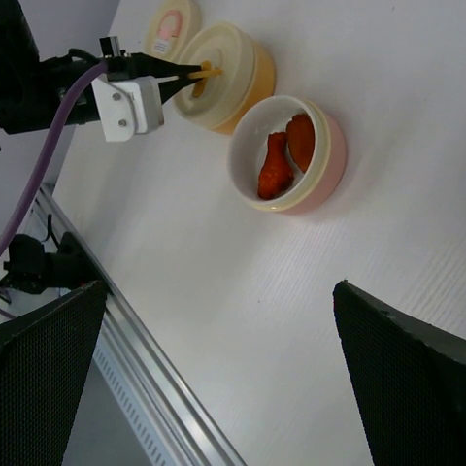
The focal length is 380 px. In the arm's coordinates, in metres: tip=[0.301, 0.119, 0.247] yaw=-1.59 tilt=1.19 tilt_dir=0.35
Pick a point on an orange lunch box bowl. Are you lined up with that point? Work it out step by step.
Orange lunch box bowl: pixel (257, 80)
Where the gripper would land if it went straight down: (402, 298)
Gap right in the picture ≈ -0.125 m
Gap up in the picture ≈ 0.240 m
Picture right, in the arm's axes = (cos(yaw), sin(yaw)) = (cos(-1.59), sin(-1.59)) = (-0.019, -1.000)
Picture up, in the arm's axes = (-sin(yaw), cos(yaw)) = (1.000, -0.019)
Move = gap right * picture right + gap up * picture up = -0.125 * (-0.019, -1.000) + 0.240 * (1.000, -0.019) = (0.242, 0.120) m
Goal = tip + move = (0.301, 0.119) + (0.242, 0.120) = (0.543, 0.239) m
Length of the move = sqrt(0.242^2 + 0.120^2) = 0.270 m
Lined up (within 0.02 m)? 0.270 >= 0.02, so no
